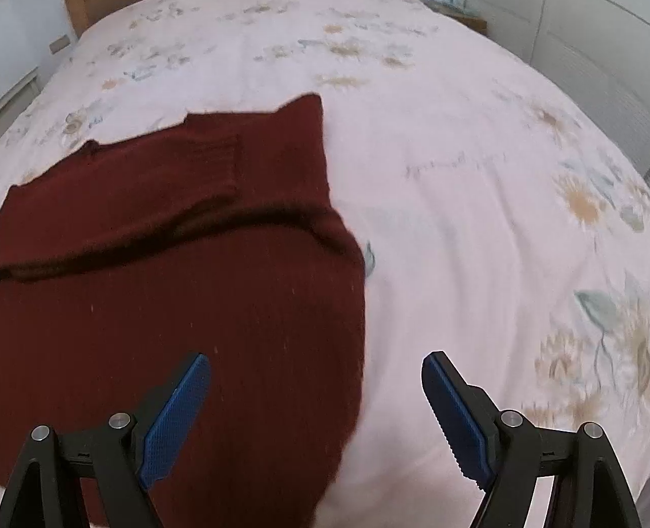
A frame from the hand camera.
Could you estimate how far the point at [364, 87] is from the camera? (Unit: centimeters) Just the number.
38.8

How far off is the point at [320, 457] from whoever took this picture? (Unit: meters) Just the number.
0.152

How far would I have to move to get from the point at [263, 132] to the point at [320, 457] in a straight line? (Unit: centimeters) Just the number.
29.9

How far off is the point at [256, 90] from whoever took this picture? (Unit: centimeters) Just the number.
40.2

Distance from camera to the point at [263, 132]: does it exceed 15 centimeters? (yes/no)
Yes

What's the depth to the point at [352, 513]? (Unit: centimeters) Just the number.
14.4

